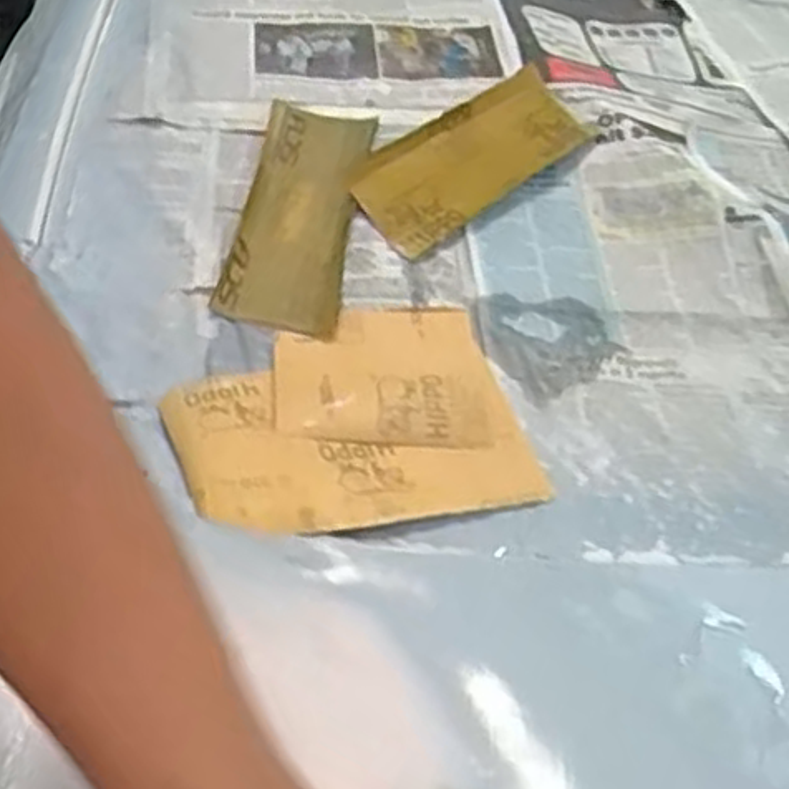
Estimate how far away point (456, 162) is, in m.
0.816
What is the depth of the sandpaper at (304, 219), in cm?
77.8
